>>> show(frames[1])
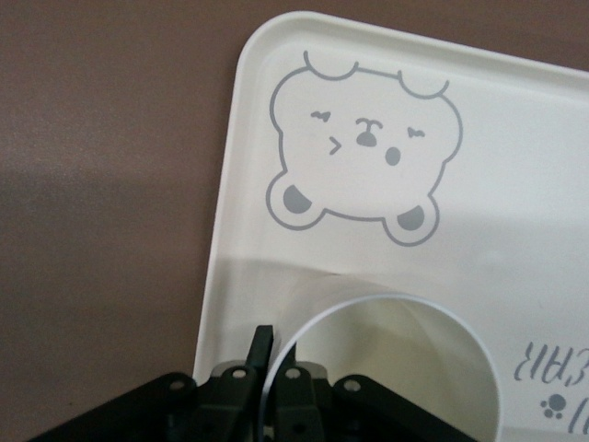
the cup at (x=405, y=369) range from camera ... 17.9 cm
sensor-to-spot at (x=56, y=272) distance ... 17.9 cm
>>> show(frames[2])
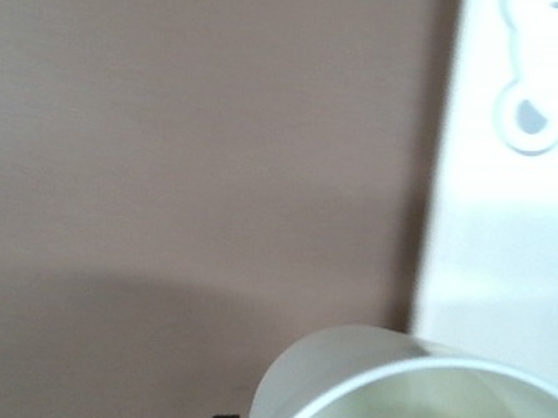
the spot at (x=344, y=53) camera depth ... 24.9 cm
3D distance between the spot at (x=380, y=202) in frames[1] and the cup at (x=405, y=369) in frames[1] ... 8.6 cm
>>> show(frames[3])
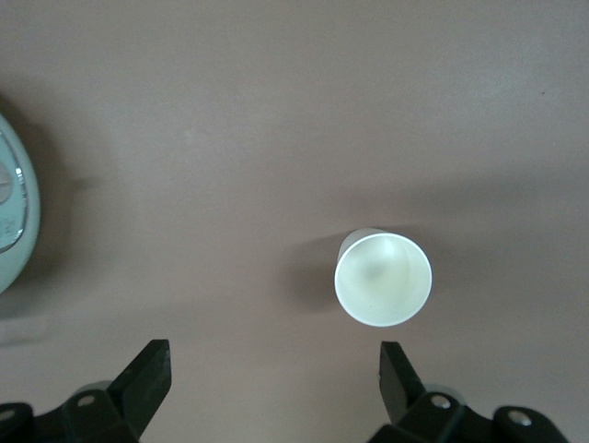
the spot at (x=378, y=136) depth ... 34.6 cm
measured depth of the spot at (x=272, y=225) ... 36.5 cm
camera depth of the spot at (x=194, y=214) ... 36.6 cm
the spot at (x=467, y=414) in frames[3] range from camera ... 10.2 cm
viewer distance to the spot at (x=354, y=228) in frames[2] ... 25.4 cm
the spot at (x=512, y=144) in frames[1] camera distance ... 19.5 cm
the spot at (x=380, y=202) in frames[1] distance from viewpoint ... 19.0 cm
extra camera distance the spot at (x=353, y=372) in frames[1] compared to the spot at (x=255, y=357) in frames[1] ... 6.0 cm
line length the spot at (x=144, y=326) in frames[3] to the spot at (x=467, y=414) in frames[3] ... 36.4 cm
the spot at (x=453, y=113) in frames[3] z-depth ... 34.0 cm
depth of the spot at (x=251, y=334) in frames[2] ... 25.3 cm
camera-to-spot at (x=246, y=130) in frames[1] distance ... 17.8 cm
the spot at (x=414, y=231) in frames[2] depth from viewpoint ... 25.7 cm
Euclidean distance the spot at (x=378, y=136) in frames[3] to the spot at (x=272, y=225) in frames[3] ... 13.7 cm
